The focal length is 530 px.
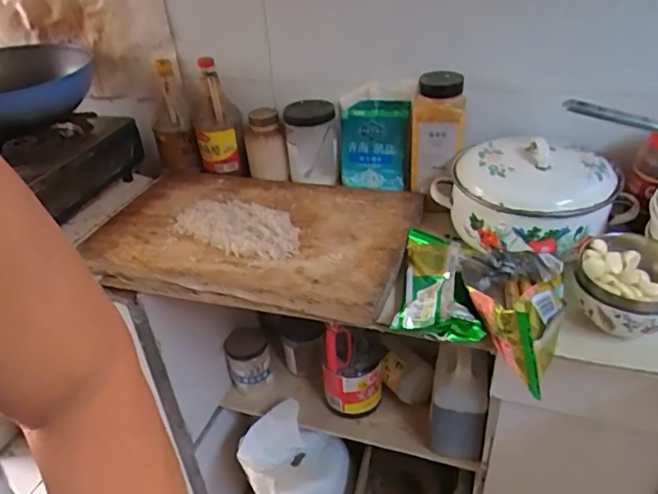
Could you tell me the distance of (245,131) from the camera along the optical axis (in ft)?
3.195

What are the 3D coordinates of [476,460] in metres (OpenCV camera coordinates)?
(0.260, 0.376, 0.931)

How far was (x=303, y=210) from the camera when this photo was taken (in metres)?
0.851

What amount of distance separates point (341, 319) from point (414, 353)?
473 mm

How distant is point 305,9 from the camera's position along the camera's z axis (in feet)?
2.735

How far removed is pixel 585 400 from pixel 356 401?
429 millimetres

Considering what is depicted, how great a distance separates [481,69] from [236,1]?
0.450 meters

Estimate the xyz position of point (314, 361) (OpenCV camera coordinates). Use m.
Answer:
(-0.031, 0.243, 1.119)

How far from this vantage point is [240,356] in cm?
105.0

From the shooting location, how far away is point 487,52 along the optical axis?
2.132ft

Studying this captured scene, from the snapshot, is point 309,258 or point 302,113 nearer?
point 309,258

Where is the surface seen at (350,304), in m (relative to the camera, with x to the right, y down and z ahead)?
(0.026, 0.070, 0.636)

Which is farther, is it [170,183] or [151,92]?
[151,92]

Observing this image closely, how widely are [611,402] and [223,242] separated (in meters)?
0.564

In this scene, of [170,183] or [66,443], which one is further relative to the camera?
[170,183]

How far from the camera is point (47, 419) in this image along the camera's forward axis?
0.944 ft

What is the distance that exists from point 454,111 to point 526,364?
15.30 inches

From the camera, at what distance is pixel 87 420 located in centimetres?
28.0

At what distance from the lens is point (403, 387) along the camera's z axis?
40.73 inches

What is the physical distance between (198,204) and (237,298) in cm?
23.0

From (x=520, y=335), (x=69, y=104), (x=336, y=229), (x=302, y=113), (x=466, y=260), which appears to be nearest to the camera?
(x=520, y=335)

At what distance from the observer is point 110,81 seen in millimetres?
1111

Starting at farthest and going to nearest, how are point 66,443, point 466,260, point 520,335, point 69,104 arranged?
point 69,104
point 466,260
point 520,335
point 66,443
